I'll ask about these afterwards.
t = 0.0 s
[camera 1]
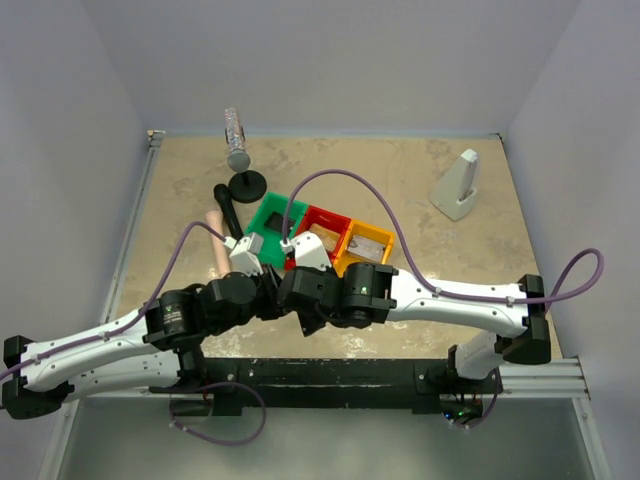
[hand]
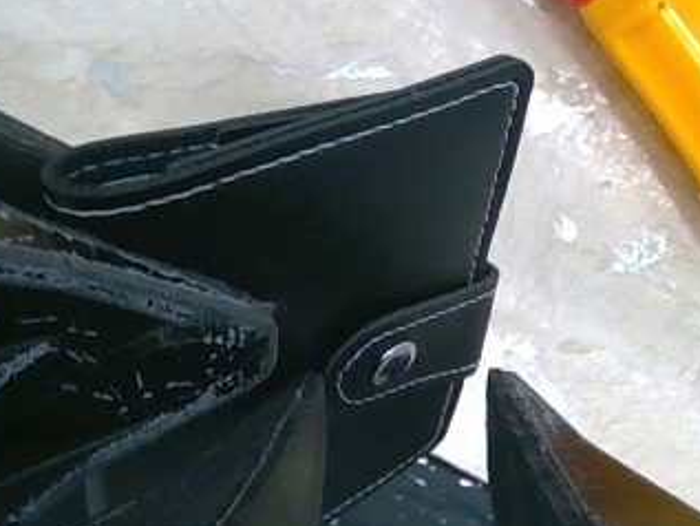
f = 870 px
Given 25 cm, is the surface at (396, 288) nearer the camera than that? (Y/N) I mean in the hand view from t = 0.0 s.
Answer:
Y
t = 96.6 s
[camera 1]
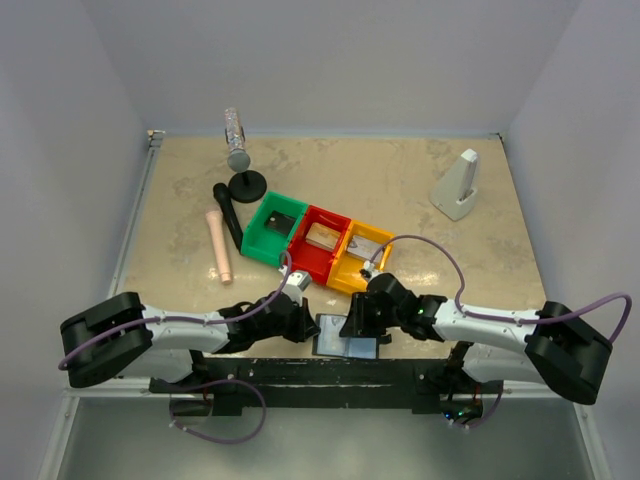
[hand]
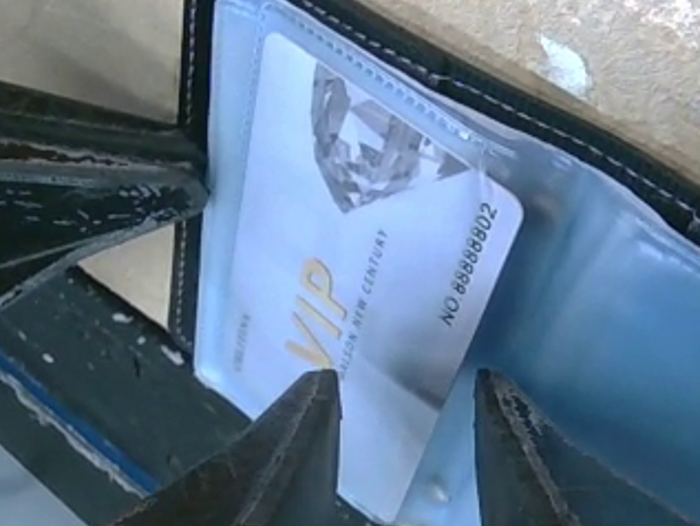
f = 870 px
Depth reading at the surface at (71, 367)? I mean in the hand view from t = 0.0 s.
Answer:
The distance from the camera to the surface at (71, 367) is 10.5 cm.
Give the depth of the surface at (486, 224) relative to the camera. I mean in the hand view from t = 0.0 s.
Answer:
Seen from the camera, the surface at (486, 224) lies at a depth of 14.5 cm.
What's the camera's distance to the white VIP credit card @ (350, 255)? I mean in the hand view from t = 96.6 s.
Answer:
The white VIP credit card @ (350, 255) lies at roughly 15.1 cm from the camera.
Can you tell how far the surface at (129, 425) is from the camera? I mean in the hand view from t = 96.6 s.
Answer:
From the look of it, the surface at (129, 425) is 26.1 cm from the camera.
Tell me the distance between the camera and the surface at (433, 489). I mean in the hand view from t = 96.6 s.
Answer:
Measured from the camera, the surface at (433, 489) is 16.3 cm away.
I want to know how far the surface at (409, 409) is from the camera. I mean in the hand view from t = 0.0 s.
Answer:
The surface at (409, 409) sits 16.0 cm from the camera.
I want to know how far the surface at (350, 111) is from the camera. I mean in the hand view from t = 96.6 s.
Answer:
Relative to the camera, the surface at (350, 111) sits at a depth of 13.8 cm.
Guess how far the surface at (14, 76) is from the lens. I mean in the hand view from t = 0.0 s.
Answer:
The surface at (14, 76) is at a depth of 33.2 cm.
